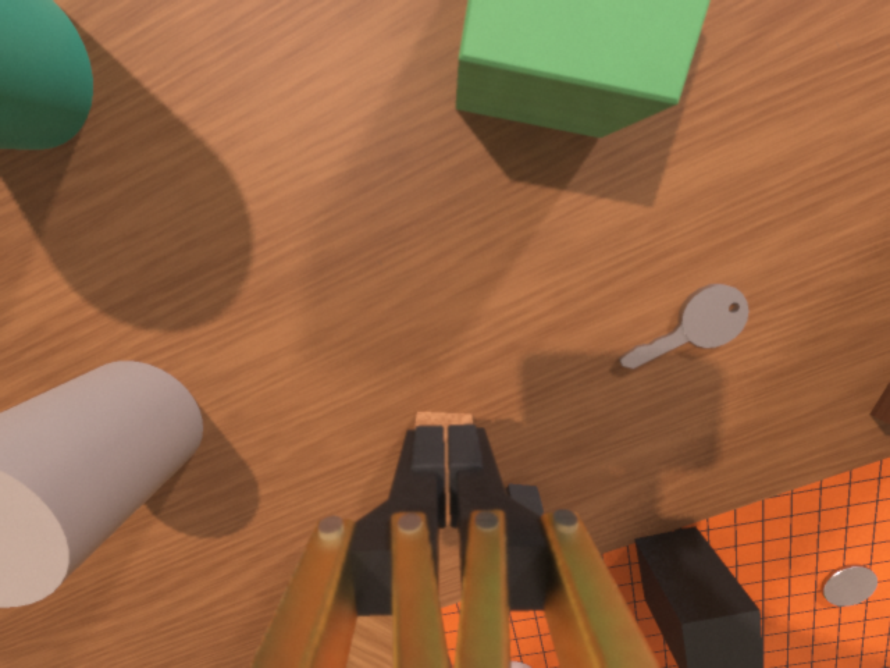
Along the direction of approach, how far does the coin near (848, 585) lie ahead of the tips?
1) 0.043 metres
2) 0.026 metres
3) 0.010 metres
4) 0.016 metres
1
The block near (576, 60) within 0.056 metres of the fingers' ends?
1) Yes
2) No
2
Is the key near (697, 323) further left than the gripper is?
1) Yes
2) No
2
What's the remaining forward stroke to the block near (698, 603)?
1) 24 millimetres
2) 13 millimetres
2
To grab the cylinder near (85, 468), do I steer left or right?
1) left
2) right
1
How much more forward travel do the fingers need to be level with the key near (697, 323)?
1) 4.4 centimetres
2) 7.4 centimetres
1
